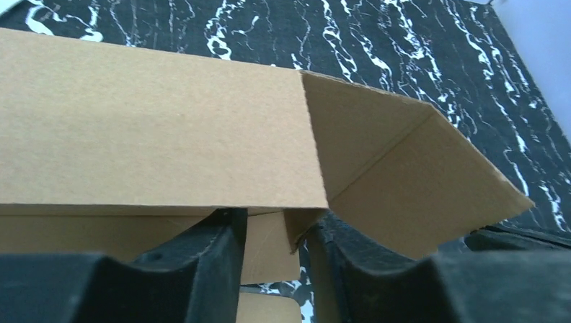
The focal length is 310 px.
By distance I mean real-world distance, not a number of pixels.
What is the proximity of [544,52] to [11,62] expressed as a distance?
0.74m

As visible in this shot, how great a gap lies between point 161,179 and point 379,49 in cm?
42.6

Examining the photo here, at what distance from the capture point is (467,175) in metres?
0.15

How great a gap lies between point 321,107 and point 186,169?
0.253 ft

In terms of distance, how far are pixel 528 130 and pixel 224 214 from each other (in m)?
0.53

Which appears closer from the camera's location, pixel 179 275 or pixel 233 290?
pixel 179 275

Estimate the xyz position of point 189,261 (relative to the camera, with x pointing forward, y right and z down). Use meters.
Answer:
(0.070, -0.022, 0.023)

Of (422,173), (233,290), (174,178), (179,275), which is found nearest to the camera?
(179,275)

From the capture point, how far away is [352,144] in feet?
0.56

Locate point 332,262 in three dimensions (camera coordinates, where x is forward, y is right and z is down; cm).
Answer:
(8.2, 1.2, 2.7)

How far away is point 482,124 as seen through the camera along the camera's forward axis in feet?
1.46

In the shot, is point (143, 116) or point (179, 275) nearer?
point (179, 275)

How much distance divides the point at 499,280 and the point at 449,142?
5.35 inches

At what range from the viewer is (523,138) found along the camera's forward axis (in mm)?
461

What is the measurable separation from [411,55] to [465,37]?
0.15 m

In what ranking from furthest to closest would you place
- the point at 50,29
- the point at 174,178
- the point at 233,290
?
the point at 50,29
the point at 233,290
the point at 174,178

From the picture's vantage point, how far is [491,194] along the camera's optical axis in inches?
5.69

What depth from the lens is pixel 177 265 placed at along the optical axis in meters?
0.07

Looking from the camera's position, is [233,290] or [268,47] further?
[268,47]

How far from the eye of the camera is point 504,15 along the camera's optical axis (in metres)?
0.61

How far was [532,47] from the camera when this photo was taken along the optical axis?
0.58 meters

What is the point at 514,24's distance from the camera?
1.967 feet

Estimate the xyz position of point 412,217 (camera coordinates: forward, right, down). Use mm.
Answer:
(181, 73, 33)
